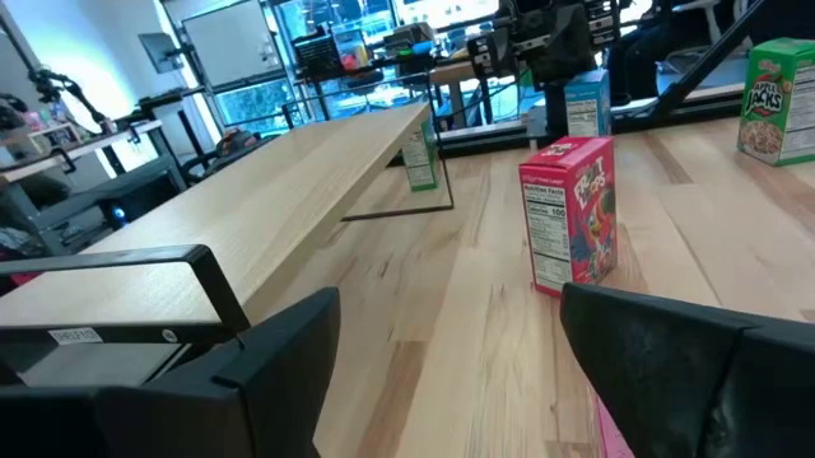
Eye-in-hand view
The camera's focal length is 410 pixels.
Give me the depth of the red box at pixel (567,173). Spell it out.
Two hundred ninety-two millimetres.
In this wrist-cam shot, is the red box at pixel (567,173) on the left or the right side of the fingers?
Right.
